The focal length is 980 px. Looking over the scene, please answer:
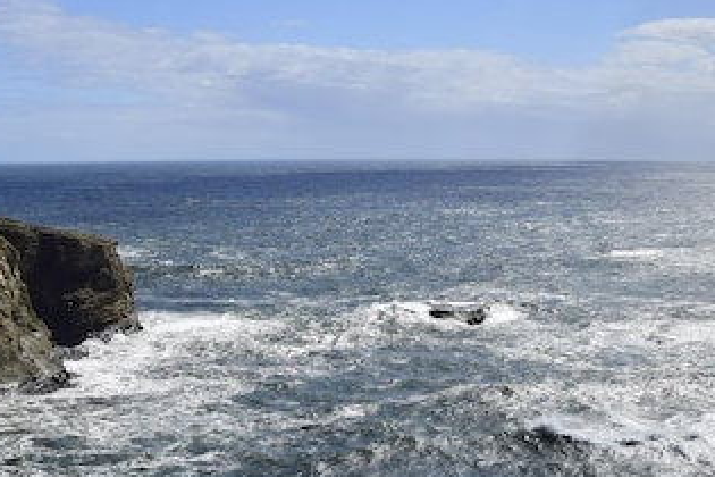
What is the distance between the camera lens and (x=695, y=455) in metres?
45.2

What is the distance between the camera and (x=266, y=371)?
62.9 meters

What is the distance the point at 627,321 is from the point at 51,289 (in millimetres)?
44969

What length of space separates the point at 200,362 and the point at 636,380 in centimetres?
2854

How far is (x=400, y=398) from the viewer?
56085 mm

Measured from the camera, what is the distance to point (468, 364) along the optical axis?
6417 cm

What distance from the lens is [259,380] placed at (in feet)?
199

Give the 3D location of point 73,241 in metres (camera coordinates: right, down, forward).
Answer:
(-21.24, 0.34, 74.37)

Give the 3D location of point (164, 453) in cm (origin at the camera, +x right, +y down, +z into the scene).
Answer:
(-920, 1026, 4644)

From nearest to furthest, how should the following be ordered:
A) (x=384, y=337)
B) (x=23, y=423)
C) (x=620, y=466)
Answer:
(x=620, y=466) → (x=23, y=423) → (x=384, y=337)

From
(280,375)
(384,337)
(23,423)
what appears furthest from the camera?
(384,337)

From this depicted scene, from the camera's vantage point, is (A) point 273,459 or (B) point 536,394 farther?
(B) point 536,394

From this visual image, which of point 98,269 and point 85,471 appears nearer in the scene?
point 85,471

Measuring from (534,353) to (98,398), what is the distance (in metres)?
29.2

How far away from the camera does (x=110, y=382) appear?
60475 millimetres

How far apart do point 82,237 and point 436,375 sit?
99.7 ft

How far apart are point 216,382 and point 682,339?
34.1 m

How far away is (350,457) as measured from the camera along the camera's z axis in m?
45.7

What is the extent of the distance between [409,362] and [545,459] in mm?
20984

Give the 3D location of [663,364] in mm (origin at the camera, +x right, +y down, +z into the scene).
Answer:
(20007, 8229, 62837)

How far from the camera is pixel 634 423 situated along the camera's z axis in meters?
50.1

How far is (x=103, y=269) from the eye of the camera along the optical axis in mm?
75407
